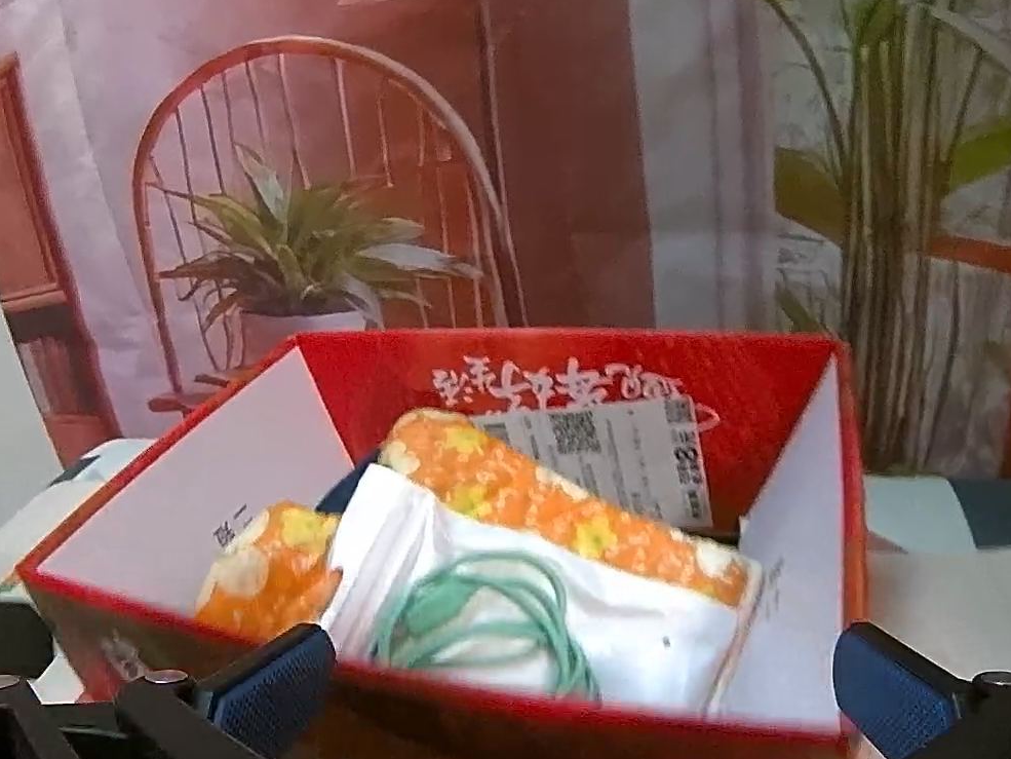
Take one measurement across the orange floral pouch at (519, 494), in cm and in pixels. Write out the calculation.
Physical size ≈ 16.6 cm
Opposite edges: (391, 430), (742, 605)
Size in pixels = sqrt((742 - 391)^2 + (605 - 430)^2) = 392 px
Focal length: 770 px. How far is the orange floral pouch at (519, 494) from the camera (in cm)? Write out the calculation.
Distance = focal length * physical size / size in pixels = 770 * 16.6 / 392 = 32.6 cm
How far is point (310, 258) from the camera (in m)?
0.639
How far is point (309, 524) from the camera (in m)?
0.286
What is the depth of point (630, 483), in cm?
40.7
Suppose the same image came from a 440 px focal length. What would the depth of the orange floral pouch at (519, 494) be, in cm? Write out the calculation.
Distance = focal length * physical size / size in pixels = 440 * 16.6 / 392 = 18.6 cm
